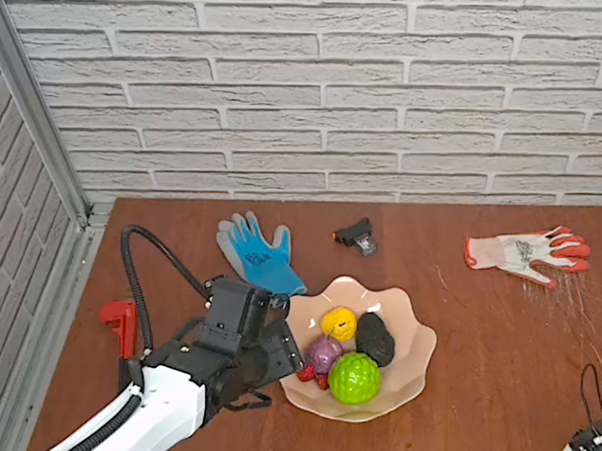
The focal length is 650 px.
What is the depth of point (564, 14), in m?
0.99
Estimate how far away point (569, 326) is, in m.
1.08
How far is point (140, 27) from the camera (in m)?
1.00
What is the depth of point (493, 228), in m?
1.23
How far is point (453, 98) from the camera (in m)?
1.11
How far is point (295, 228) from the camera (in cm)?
121.0
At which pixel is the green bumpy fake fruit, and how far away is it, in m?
(355, 378), 0.923 m
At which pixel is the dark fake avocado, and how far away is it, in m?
(373, 340), 0.988 m
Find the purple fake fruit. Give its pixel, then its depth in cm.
(324, 351), 98.1 cm
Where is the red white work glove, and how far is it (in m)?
(528, 254), 1.181 m
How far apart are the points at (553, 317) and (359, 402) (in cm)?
37.4
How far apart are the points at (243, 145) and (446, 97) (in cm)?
36.7
